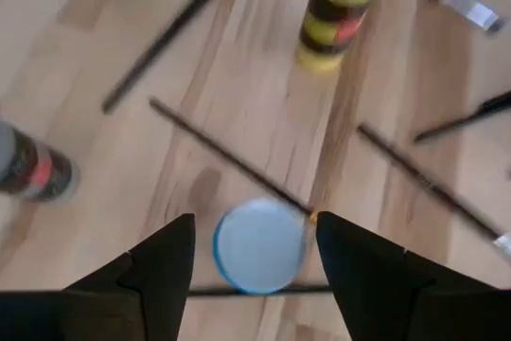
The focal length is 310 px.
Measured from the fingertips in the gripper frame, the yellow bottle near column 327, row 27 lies 44 mm right, 70 mm up and 99 mm forward.
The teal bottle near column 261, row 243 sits 92 mm from the camera.
